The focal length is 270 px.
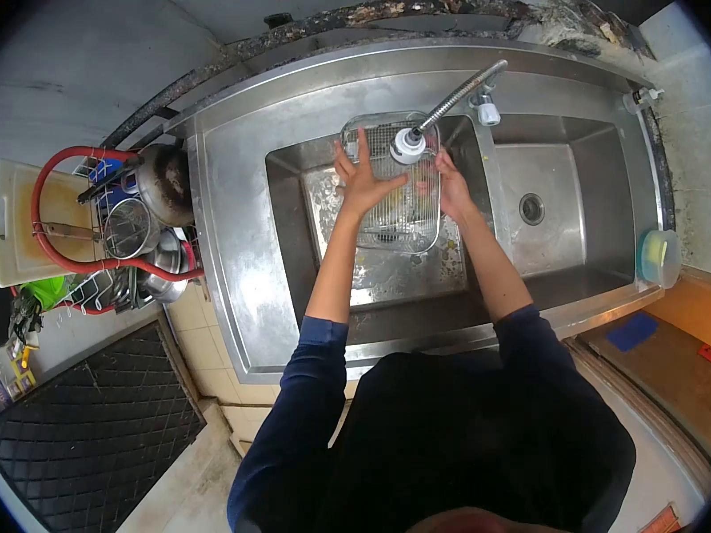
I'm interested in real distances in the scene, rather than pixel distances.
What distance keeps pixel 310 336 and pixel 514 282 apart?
333 millimetres

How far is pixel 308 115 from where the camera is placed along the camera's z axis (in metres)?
0.570

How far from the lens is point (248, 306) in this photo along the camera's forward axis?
66.1 cm

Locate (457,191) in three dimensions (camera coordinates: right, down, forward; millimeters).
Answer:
(183, -136, 454)

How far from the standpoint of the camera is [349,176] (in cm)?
46.3

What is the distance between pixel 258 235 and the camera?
0.624 meters

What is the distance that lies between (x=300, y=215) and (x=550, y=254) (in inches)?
35.46

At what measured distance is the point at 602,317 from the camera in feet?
1.730

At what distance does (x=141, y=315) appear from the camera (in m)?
1.283

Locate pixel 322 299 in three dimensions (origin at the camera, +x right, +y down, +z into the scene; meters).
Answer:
(-0.049, 0.050, 0.411)

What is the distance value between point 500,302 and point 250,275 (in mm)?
557

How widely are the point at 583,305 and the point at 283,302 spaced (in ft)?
2.631

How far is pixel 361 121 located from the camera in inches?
18.84

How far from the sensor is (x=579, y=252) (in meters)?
0.787

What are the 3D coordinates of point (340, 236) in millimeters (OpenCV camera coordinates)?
(-23, -47, 421)

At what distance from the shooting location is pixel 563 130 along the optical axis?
0.724 meters

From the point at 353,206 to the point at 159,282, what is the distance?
2.209 ft

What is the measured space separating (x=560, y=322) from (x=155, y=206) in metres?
1.092
